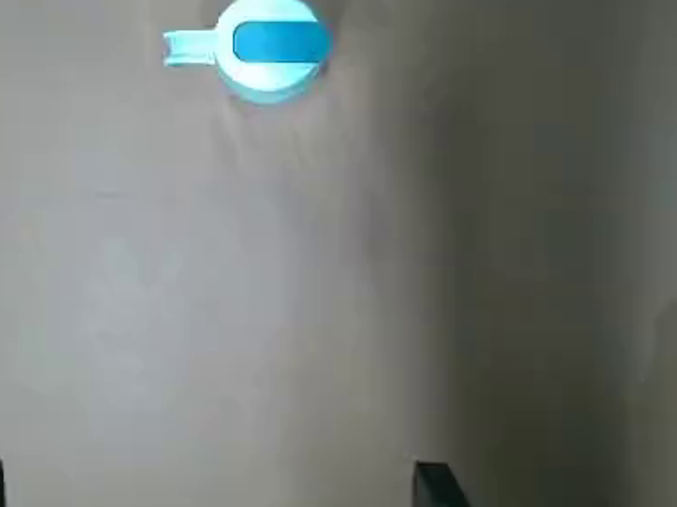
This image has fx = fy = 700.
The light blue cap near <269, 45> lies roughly 280 mm from the fingertips.
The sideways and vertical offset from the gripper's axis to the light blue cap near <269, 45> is 15 mm to the right and 132 mm up.
